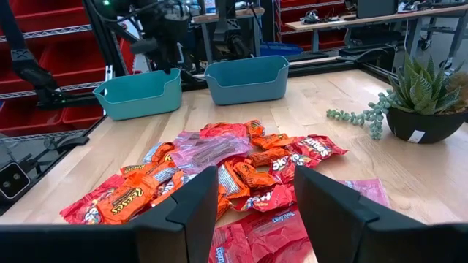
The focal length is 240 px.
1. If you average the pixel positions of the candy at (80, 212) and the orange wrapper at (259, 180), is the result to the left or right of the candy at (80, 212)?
Right
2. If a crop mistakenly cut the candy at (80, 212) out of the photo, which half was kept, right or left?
Right
